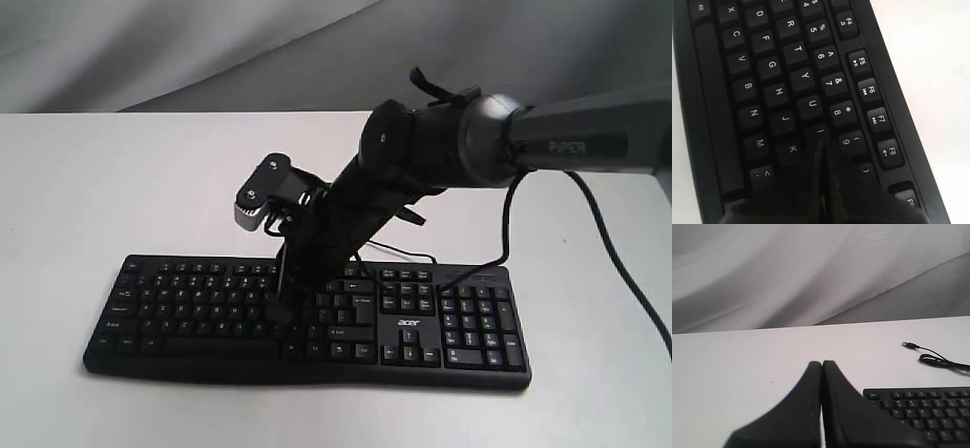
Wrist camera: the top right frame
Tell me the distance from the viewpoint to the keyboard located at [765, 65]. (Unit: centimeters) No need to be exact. 15
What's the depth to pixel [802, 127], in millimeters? 143
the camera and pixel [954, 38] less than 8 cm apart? No
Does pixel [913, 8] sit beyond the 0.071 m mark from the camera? Yes
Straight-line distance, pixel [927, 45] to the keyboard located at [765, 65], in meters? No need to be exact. 0.12
